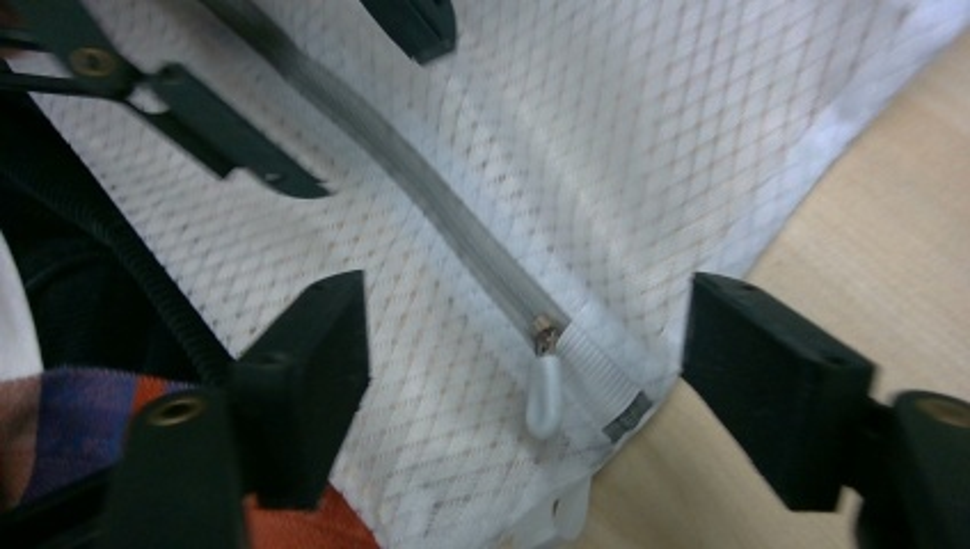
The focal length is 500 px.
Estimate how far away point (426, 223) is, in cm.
14.9
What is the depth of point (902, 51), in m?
0.126
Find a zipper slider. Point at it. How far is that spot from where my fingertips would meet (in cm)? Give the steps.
Where the fingertips would meet: pixel (523, 303), depth ≈ 11.2 cm
Zipper slider: pixel (543, 399), depth ≈ 13.4 cm
Forward = object depth - fingertip depth = 13.4 - 11.2 = 2.2 cm
Right of the fingertips ≈ 0.7 cm
Down from the fingertips ≈ 2.7 cm
Total distance = √(forward² + right² + down²) = √(2.2² + 0.7² + 2.7²) = 3.6 cm
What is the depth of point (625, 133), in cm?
13.9
